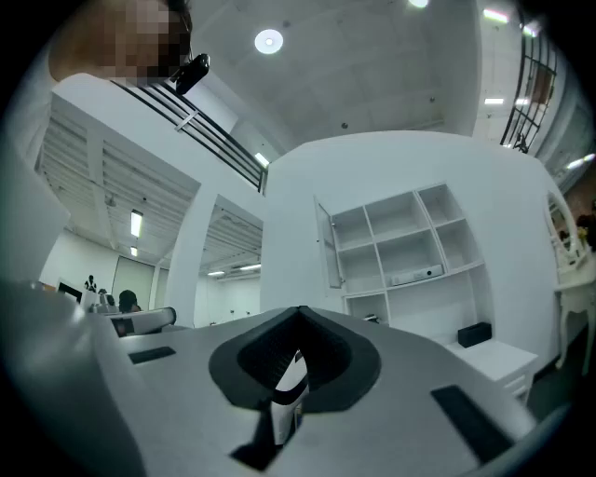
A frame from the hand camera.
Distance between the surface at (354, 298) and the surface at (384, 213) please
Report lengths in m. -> Around 0.776 m.
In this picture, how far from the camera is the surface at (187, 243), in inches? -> Around 41.1 in.
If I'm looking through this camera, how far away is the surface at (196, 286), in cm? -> Around 102.1 cm.
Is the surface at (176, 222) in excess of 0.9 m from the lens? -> Yep.
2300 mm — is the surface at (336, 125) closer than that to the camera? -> Nope.
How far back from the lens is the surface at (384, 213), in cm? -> Around 113.1 cm.
